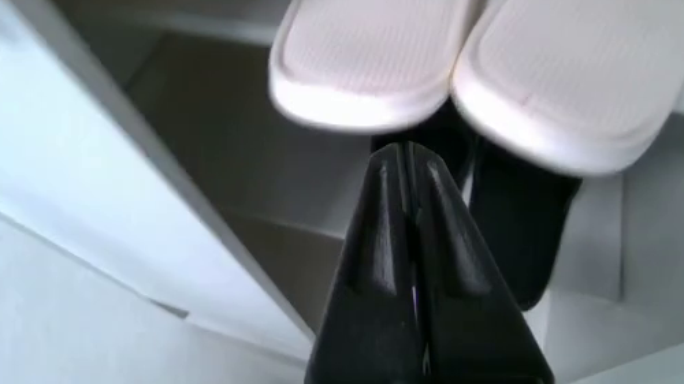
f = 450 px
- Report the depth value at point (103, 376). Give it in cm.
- 75.9 cm
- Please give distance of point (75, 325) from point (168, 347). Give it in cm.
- 19.4 cm
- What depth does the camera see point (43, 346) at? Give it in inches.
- 31.7 in
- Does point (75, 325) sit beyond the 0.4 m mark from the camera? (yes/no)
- Yes
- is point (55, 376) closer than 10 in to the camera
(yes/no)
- No
